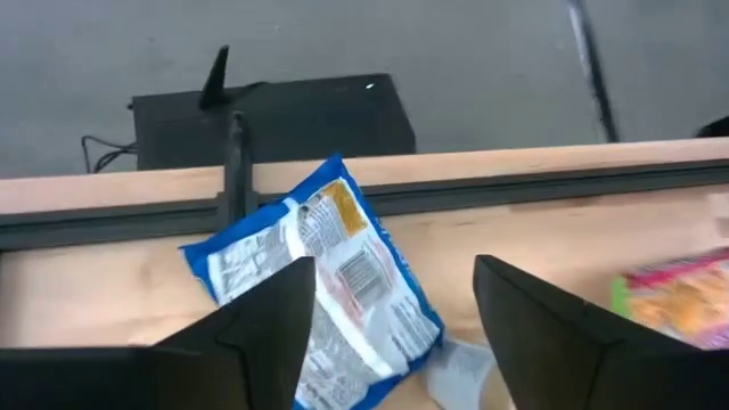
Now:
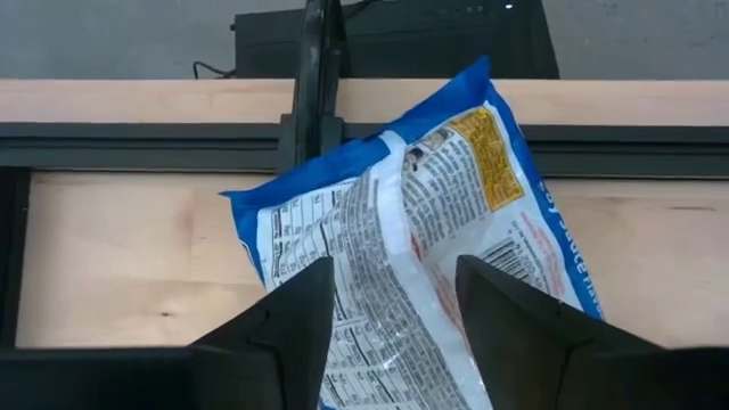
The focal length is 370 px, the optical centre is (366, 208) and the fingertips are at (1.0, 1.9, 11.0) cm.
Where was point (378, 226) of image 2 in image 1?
[288, 251]
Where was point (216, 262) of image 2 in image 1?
[173, 299]
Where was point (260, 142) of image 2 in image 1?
[202, 211]
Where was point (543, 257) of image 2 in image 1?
[382, 259]
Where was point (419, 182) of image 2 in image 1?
[308, 225]
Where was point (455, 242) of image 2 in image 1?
[331, 256]
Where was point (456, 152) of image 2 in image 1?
[326, 205]
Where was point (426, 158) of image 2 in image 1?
[310, 211]
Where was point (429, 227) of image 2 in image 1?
[316, 249]
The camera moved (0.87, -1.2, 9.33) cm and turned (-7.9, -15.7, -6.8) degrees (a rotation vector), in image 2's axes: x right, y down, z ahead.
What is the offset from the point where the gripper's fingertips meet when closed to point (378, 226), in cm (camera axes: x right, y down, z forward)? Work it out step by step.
Match in image 1: (288, 251)
Lens distortion: small
Without the rotation = (288, 251) rotated by (7.9, 15.7, 6.8) degrees = (389, 196)
Parallax in y = 196 − 226 = -30 px
Pixels from centre = 196 − 208 = -12 px
Depth = (focal length × move down − pixels from centre × move ahead) ÷ parallax = (370 × (-1.2) − (-12) × 9.33) ÷ (-30) = (-444 − (-111.96)) ÷ (-30) = -332.04 ÷ (-30) = 11.1 cm
Right of the camera = (x − centre x) × depth ÷ focal length = (378 − 366) × 11.1 ÷ 370 = 0.4 cm
Down from the camera = (y − centre y) × depth ÷ focal length = (226 − 208) × 11.1 ÷ 370 = 0.5 cm
From the fingertips = (right, down, depth) − fingertips = (0.4, 0.5, 11.1) − (1.0, 1.9, 11.0) = (-0.6, -1.4, 0.1) cm
Would closing now pinch that exact spot? maybe
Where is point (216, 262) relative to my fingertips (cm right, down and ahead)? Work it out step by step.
Match in image 1: (173, 299)
Lens distortion: small
Without the rotation = (173, 299) rotated by (7.9, 15.7, 6.8) degrees = (285, 225)
Parallax in x = 285 − 216 = 69 px
Pixels from centre = 285 − 366 = -81 px
Depth = (focal length × move right − pixels from centre × move ahead) ÷ parallax = (370 × 0.87 − (-81) × 9.33) ÷ 69 = (321.9 − (-755.73)) ÷ 69 = 1077.63 ÷ 69 = 15.6 cm
Right of the camera = (x − centre x) × depth ÷ focal length = (216 − 366) × 15.6 ÷ 370 = -6.3 cm
Down from the camera = (y − centre y) × depth ÷ focal length = (262 − 208) × 15.6 ÷ 370 = 2.3 cm
From the fingertips = (right, down, depth) − fingertips = (-6.3, 2.3, 15.6) − (1.0, 1.9, 11.0) = (-7.3, 0.4, 4.6) cm
Would closing now pinch that exact spot? no
